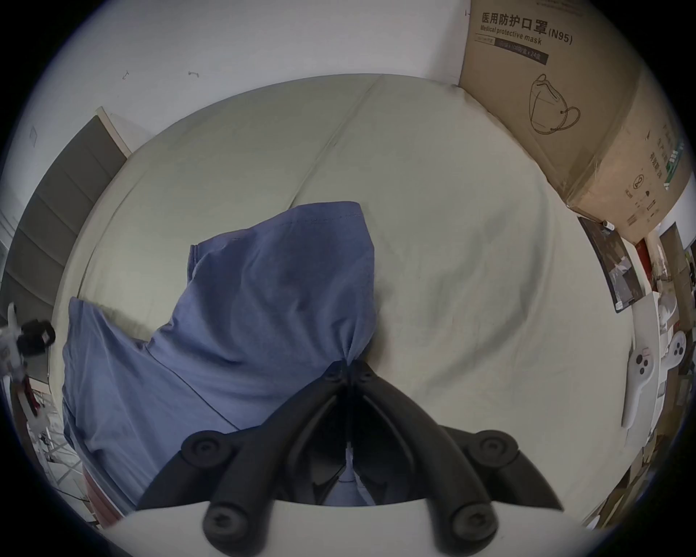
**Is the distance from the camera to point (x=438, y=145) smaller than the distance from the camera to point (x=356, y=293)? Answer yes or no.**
No.

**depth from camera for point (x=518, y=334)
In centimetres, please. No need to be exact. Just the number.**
12

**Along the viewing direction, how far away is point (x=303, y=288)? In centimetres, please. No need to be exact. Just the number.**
14

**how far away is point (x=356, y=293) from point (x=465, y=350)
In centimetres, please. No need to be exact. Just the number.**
9

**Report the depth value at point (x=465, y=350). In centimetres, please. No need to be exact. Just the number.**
12

